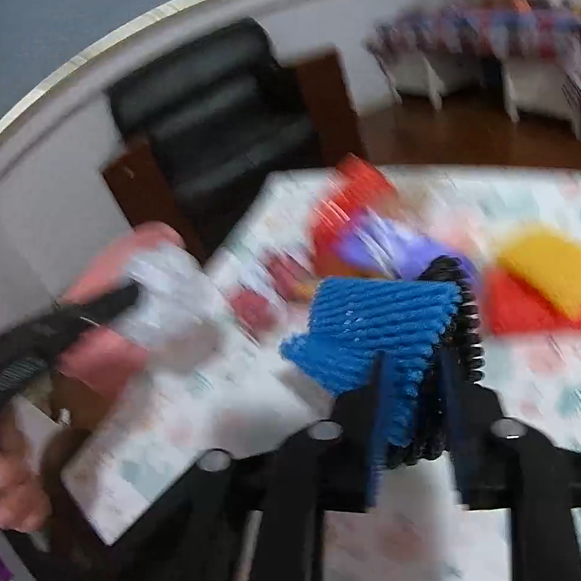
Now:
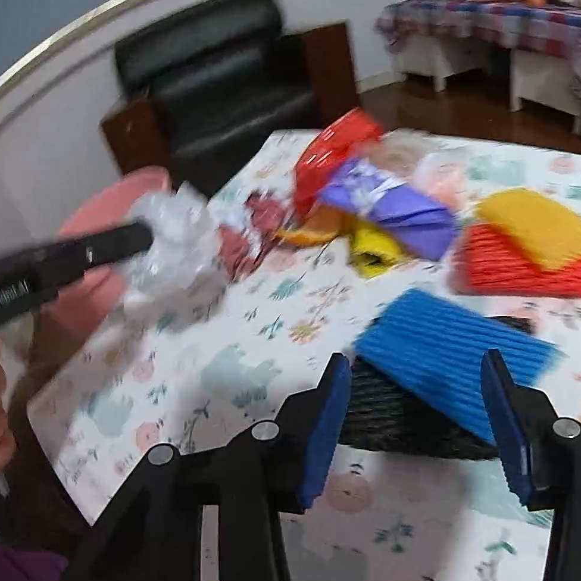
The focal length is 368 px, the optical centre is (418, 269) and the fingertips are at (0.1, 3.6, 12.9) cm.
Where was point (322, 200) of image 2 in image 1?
[337, 255]
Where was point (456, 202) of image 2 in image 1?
[471, 244]
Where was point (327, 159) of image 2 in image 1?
[337, 213]
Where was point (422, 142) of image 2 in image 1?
[430, 185]
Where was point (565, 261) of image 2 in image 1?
out of view
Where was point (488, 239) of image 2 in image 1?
[506, 281]
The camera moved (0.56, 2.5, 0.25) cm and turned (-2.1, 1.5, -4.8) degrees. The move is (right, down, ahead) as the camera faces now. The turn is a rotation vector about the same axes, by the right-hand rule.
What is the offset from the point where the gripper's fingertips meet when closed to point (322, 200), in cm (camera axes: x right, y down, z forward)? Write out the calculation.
Same point in image 1: (337, 255)
Lens distortion: too large to triangulate
Depth by eye ≈ 24.5 cm
Right of the camera ≈ -6.6 cm
Down from the camera ≈ -4.8 cm
From the fingertips = (right, down, depth) - fingertips = (-6.6, -4.8, 24.5) - (0.1, 3.6, 12.9) = (-6.7, -8.4, 11.6) cm
Between the fingers? no
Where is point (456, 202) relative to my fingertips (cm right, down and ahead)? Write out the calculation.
Same point in image 1: (471, 244)
Lens distortion: small
With the camera's turn undone = (471, 244) rotated by (2.1, -1.5, 4.8) degrees = (464, 235)
Parallax in y = 235 - 202 = 33 px
Pixels from centre = 235 - 269 = -34 px
Depth = (focal length * move down - pixels from centre * move ahead) / parallax = (368 * 2.5 - (-34) * 0.25) / 33 = (920 - (-8.5)) / 33 = 928.5 / 33 = 28.1 cm
Right of the camera = (x - centre x) * depth / focal length = (456 - 418) * 28.1 / 368 = 2.9 cm
Down from the camera = (y - centre y) * depth / focal length = (202 - 269) * 28.1 / 368 = -5.1 cm
From the fingertips = (right, down, depth) - fingertips = (2.9, -5.1, 28.1) - (0.1, 3.6, 12.9) = (2.8, -8.7, 15.2) cm
Between the fingers? no
